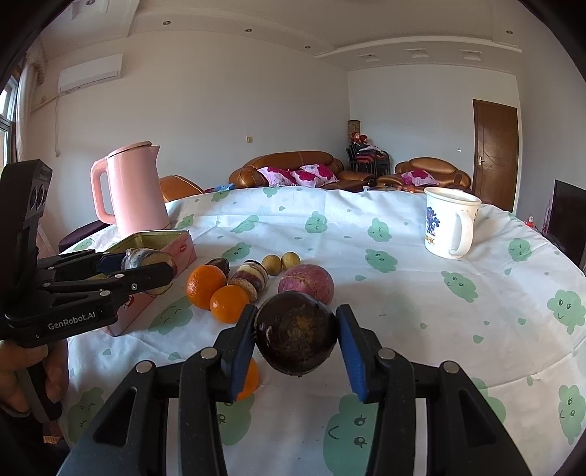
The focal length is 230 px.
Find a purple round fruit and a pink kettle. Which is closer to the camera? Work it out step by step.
Purple round fruit: at (306, 284), depth ~ 19.0 cm
Pink kettle: at (134, 190), depth ~ 38.8 cm
Compare the depths: 19.0 < 38.8
Answer: purple round fruit
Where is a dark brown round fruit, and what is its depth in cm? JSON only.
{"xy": [296, 335], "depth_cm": 9.7}
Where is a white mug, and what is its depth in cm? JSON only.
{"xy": [449, 222], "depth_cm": 26.7}
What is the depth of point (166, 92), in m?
1.792
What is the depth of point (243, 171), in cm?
260.4
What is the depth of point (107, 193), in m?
1.651
